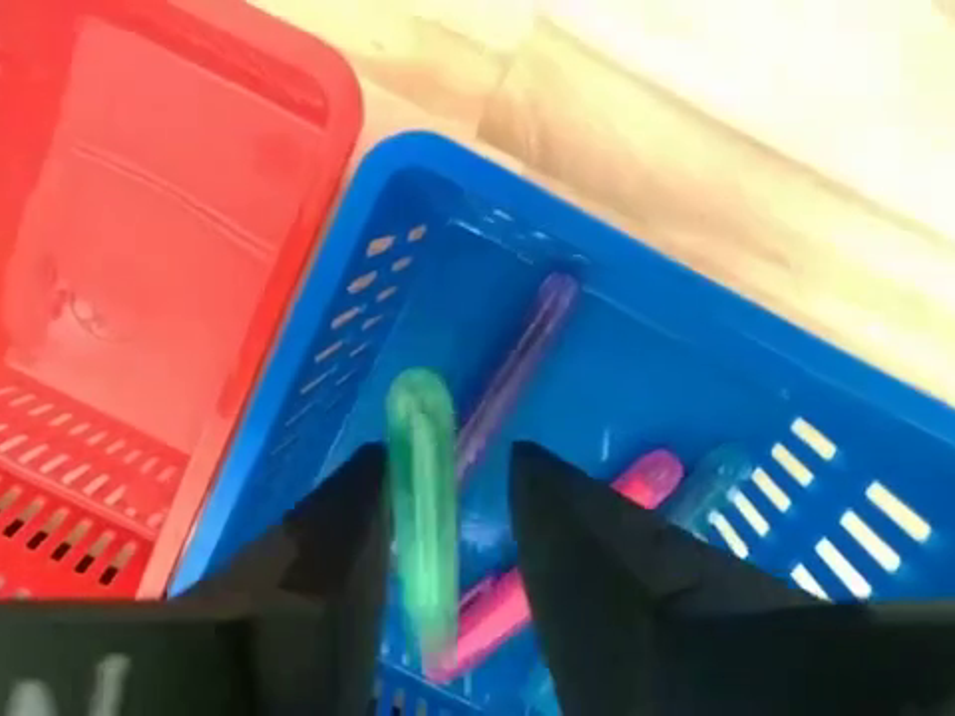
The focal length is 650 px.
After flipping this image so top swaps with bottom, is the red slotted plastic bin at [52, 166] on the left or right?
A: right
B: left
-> B
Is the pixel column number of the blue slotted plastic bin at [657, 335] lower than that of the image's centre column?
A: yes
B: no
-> B
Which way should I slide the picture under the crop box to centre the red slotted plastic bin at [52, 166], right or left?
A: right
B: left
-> A
